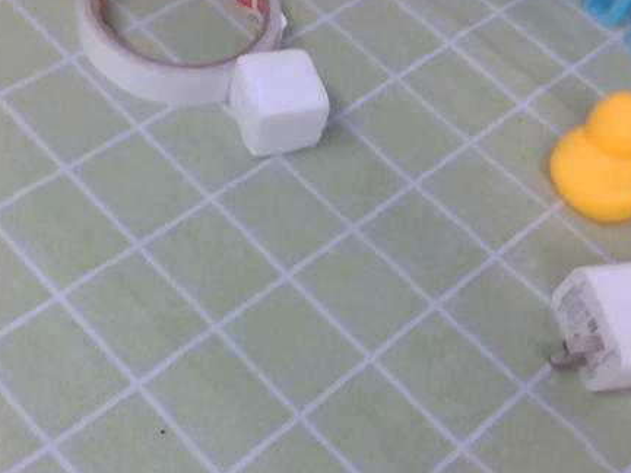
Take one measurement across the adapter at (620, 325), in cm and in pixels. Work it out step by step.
True span ~ 4.9 cm
Opposite edges: (620, 264), (620, 387)
Span in pixels = 387 - 264 = 123 px
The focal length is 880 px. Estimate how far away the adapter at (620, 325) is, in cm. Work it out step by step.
Depth = focal length * true span / span in pixels = 880 * 4.9 / 123 = 35.1 cm
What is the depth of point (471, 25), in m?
0.463
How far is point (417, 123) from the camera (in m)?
0.424
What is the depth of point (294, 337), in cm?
35.8
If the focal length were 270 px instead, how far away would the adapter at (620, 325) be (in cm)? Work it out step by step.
Depth = focal length * true span / span in pixels = 270 * 4.9 / 123 = 10.8 cm
